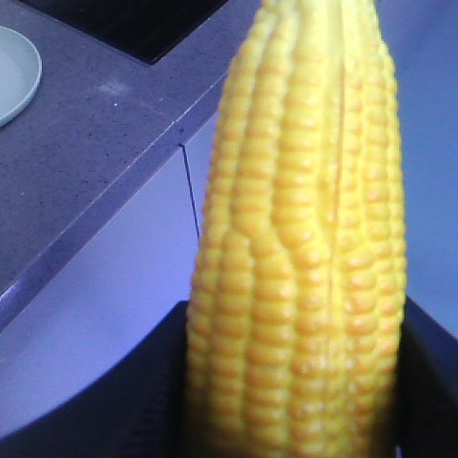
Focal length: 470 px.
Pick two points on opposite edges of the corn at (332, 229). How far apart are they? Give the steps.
True span ≈ 4.2 cm
Edges: (204, 226), (404, 232)
Span in the image = sqrt((404 - 204)^2 + (232 - 226)^2) = 200 px
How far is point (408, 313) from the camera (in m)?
0.102
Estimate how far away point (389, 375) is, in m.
0.095
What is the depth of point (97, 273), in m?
0.579
